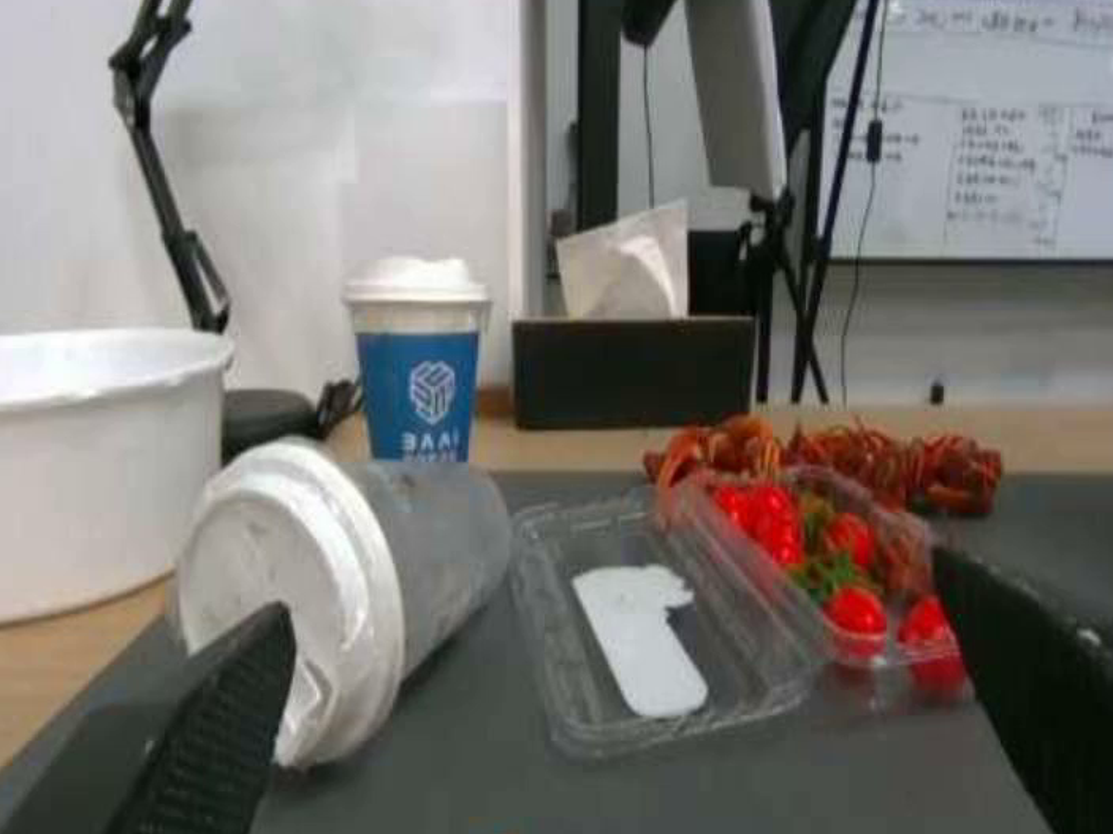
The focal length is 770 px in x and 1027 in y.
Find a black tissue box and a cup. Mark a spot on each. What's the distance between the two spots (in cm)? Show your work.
Black tissue box: at (583, 372), depth ≈ 71.7 cm
Cup: at (415, 309), depth ≈ 43.3 cm
Gap across the image ≈ 11.0 cm
Depth gap = 71.7 - 43.3 = 28.4 cm
Total distance = √(gap across the image² + depth gap²) = √(11.0² + 28.4²) = 30.5 cm
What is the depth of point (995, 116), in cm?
231.3
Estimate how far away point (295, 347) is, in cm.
83.4
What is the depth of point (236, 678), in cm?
10.0
